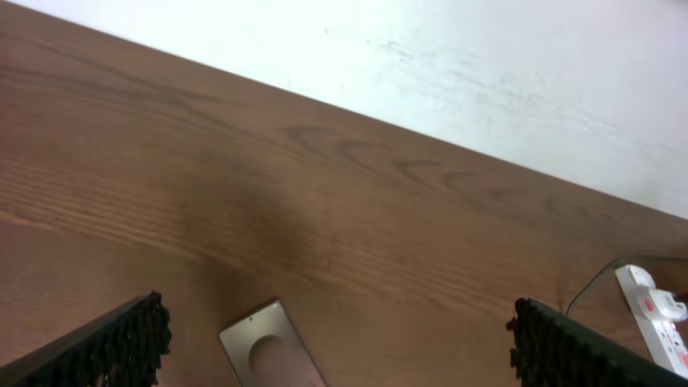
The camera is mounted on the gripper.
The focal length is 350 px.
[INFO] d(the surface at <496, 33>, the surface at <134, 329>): 60.3 cm
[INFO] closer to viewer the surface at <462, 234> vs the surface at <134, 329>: the surface at <134, 329>
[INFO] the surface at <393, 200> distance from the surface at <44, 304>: 45.5 cm
